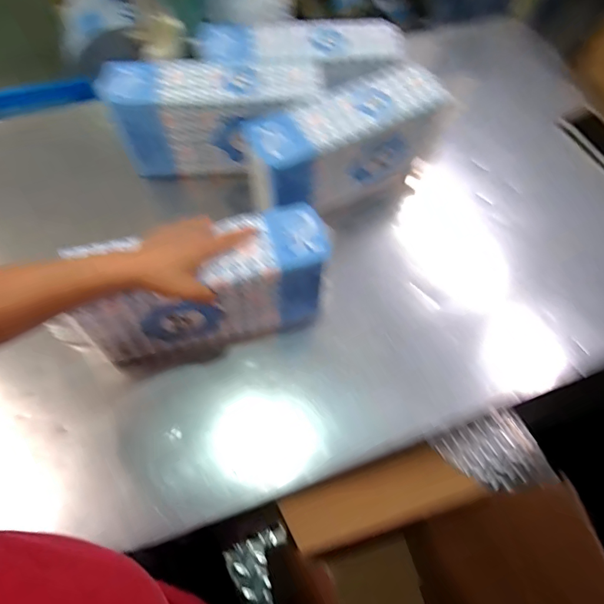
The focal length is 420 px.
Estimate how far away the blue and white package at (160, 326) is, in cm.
57.7
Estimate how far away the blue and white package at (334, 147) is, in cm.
70.0
